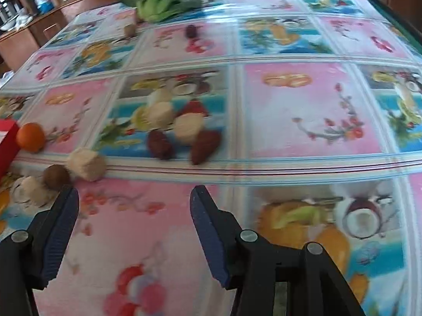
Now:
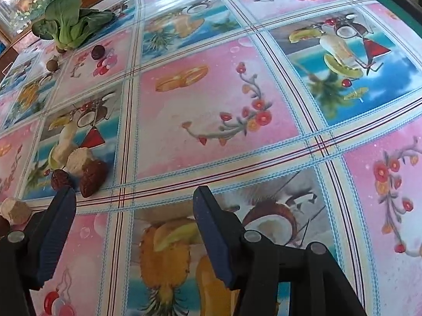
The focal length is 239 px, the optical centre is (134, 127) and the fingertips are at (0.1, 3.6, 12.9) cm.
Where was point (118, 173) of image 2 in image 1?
[230, 148]
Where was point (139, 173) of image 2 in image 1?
[253, 152]
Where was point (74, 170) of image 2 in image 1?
[183, 134]
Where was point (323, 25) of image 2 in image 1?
[397, 75]
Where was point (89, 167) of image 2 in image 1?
[203, 135]
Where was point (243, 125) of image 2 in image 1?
[344, 134]
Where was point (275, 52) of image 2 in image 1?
[363, 83]
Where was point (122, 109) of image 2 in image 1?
[229, 90]
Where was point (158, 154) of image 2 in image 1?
[272, 139]
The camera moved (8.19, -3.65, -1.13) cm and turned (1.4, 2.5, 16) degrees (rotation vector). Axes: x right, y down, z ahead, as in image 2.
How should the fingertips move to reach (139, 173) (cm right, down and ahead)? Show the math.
Same point in image 1: (253, 152)
Lens distortion: too large to triangulate
Estimated depth ≈ 17.8 cm
Right of the camera = (x - centre x) × depth / focal length = (139 - 134) × 17.8 / 239 = 0.4 cm
Down from the camera = (y - centre y) × depth / focal length = (173 - 127) × 17.8 / 239 = 3.4 cm
Offset = (right, down, depth) - fingertips = (0.4, 3.4, 17.8) - (0.1, 3.6, 12.9) = (0.3, -0.2, 4.9) cm
Between the fingers? no
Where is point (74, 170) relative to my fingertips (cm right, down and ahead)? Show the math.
Same point in image 1: (183, 134)
Lens distortion: small
Without the rotation = (183, 134) rotated by (-1.4, -2.5, -16) degrees = (173, 127)
Disparity in x = 173 - 74 = 99 px
Pixels from centre = 173 - 134 = 39 px
Depth = (focal length × move right - pixels from centre × move ahead) / disparity = (239 × 8.19 - 39 × (-1.13)) / 99 = (1957.41 - (-44.07)) / 99 = 2001.48 / 99 = 20.2 cm
Right of the camera ≈ -5.3 cm
Down from the camera ≈ 3.8 cm
Offset = (right, down, depth) - fingertips = (-5.3, 3.8, 20.2) - (0.1, 3.6, 12.9) = (-5.4, 0.2, 7.3) cm
Between the fingers? no
